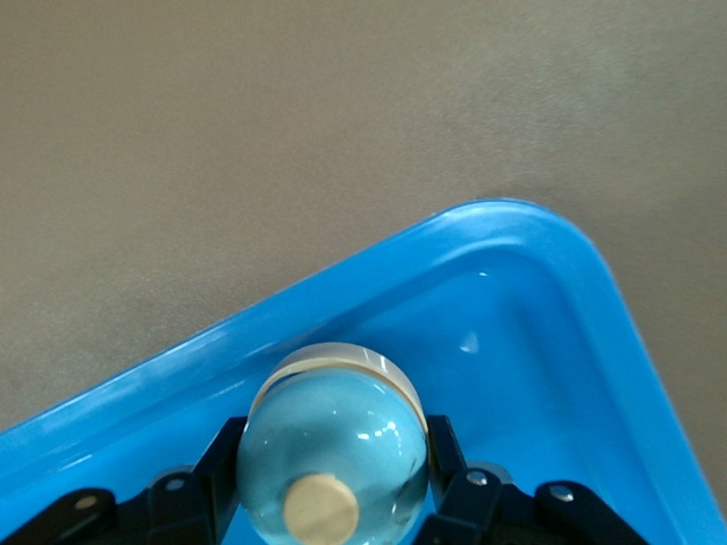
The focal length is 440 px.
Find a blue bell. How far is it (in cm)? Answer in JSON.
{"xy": [333, 454], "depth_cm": 11.5}
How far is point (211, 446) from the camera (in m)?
0.13
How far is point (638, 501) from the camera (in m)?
0.15
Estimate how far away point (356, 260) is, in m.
0.13
